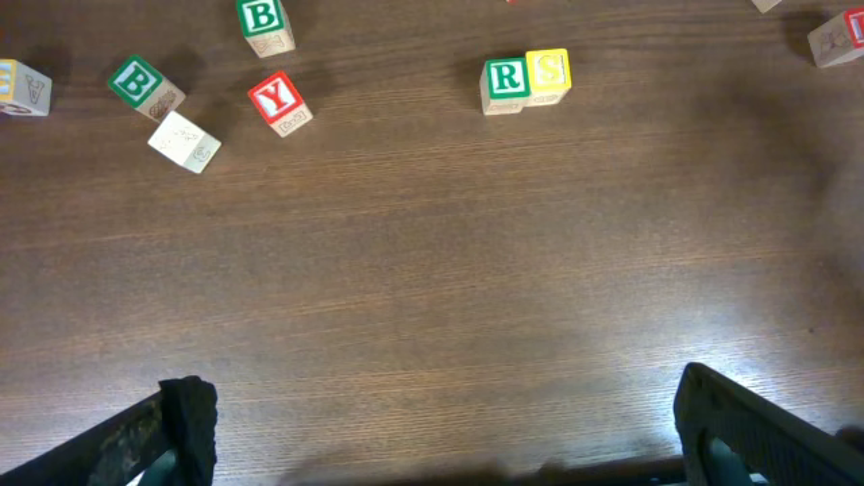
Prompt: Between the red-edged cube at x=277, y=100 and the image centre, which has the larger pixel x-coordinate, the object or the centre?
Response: The centre

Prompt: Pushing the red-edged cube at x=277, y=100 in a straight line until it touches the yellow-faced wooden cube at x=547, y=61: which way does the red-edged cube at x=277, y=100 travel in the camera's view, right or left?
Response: Right

